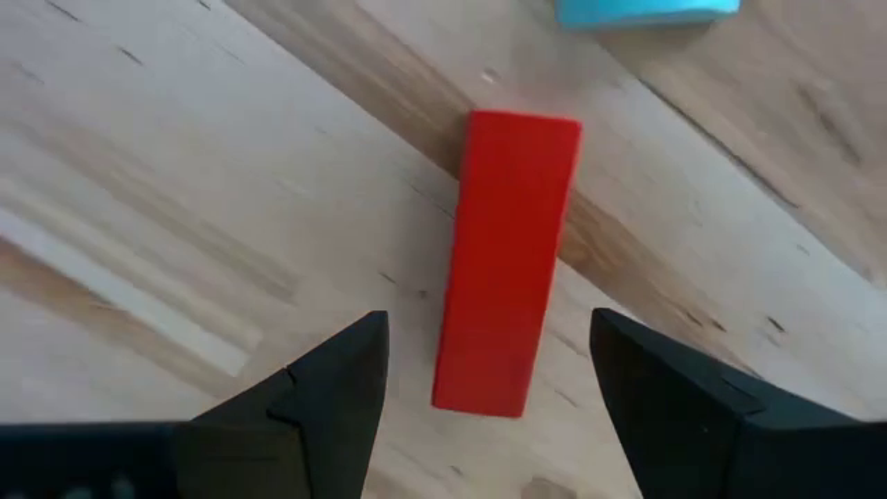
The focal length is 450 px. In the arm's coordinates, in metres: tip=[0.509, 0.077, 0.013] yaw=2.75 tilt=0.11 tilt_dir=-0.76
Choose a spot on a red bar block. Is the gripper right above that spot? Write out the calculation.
Red bar block: pixel (506, 264)
Going straight down, the gripper lands at: (495, 326)
Gap right in the picture: about 0.002 m
Gap up in the picture: about 0.016 m
Picture right, in the arm's axes = (cos(yaw), sin(yaw)) = (cos(2.75), sin(2.75)) = (-0.924, 0.382)
Picture up, in the arm's axes = (-sin(yaw), cos(yaw)) = (-0.382, -0.924)
Move = gap right * picture right + gap up * picture up = 0.002 * (-0.924, 0.382) + 0.016 * (-0.382, -0.924) = (-0.008, -0.014) m
New position = tip + move = (0.509, 0.077) + (-0.008, -0.014) = (0.501, 0.063) m
Distance to move = sqrt((-0.008)^2 + (-0.014)^2) = 0.016 m
Lined up (within 0.02 m)? 0.016 < 0.02, so yes
